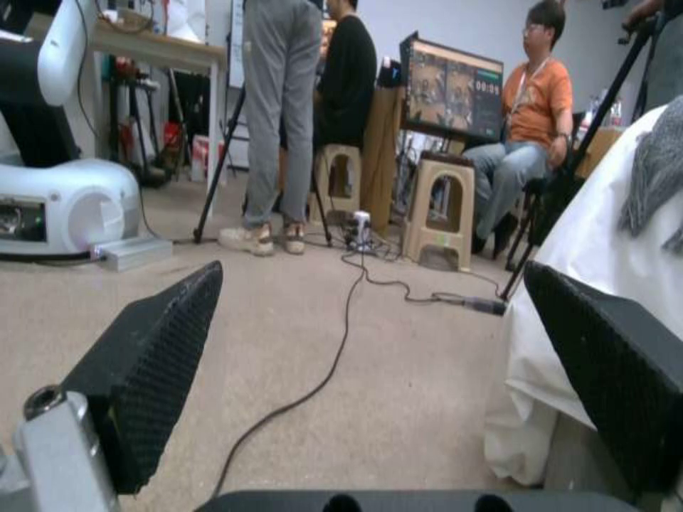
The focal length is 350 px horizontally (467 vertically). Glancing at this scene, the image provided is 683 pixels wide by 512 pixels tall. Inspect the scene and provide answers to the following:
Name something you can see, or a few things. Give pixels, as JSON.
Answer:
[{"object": "black cable", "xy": [314, 392]}]

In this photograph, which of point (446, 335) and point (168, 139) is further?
point (168, 139)

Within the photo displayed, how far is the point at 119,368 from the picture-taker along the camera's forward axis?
2.87 inches

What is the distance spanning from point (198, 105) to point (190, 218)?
1.470 metres

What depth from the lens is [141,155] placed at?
204.4cm

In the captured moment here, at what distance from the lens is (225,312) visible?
1.004 metres

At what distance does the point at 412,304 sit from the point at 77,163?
1181mm

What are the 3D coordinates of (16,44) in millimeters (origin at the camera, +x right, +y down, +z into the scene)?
(-870, -420, 906)

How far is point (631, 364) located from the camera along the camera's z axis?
0.079 metres

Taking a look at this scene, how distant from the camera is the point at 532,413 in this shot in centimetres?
54.7

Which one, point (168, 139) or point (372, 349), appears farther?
point (168, 139)

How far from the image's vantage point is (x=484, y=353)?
3.450 ft

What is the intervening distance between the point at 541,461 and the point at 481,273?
1.249 m

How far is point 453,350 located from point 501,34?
11.281ft

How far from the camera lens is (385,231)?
6.832ft

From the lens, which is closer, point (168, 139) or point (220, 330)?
point (220, 330)

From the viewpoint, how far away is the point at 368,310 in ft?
3.884

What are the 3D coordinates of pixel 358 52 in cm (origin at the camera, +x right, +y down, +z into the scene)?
(7.1, -78.9, 178.0)
